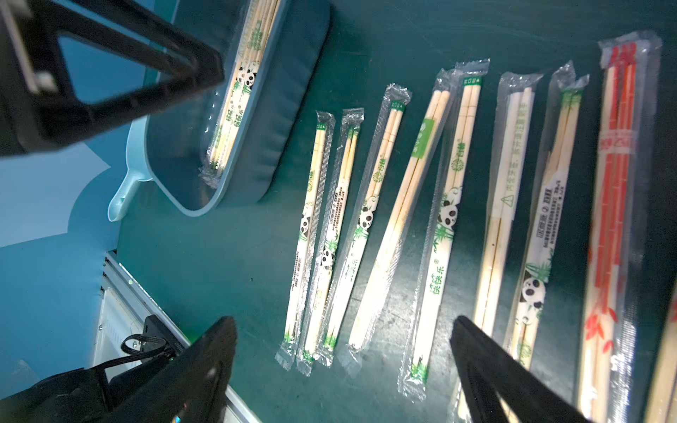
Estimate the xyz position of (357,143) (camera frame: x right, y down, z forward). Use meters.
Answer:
(0.017, -0.049, 0.210)

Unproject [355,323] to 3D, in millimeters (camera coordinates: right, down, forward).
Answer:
(15, 95, 200)

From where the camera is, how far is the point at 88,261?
46.6cm

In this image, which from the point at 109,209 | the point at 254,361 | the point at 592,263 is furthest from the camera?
the point at 109,209

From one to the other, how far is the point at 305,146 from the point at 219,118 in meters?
0.148

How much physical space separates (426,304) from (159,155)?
0.327 metres

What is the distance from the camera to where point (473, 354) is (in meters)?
0.083

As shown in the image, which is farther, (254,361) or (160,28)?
(254,361)

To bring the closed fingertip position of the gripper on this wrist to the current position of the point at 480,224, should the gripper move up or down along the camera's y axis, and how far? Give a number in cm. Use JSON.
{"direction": "up", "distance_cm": 3.7}

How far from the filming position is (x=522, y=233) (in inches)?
5.86

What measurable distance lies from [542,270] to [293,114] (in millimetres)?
222

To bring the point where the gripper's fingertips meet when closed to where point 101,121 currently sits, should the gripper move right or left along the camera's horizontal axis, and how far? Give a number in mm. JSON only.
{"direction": "left", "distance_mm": 92}

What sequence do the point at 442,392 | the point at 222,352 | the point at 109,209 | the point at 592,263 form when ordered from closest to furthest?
the point at 222,352, the point at 592,263, the point at 442,392, the point at 109,209

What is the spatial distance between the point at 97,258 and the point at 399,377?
606 mm

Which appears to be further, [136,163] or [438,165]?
[136,163]

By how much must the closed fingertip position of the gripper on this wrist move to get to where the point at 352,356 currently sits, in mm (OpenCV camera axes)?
(12, 71, 106)

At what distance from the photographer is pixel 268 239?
258 mm

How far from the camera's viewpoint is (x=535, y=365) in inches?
5.60

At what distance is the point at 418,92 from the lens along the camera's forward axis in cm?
18.5

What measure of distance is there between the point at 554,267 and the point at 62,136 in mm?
240

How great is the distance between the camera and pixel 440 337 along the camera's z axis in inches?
6.65

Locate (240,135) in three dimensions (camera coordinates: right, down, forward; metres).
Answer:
(-0.079, -0.052, 0.193)

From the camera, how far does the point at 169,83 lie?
0.112 m

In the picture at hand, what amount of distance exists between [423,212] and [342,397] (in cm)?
16.4

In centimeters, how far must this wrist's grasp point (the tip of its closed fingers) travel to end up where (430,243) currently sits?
10.7

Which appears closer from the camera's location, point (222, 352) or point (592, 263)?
point (222, 352)

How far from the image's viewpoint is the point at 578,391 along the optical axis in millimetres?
133
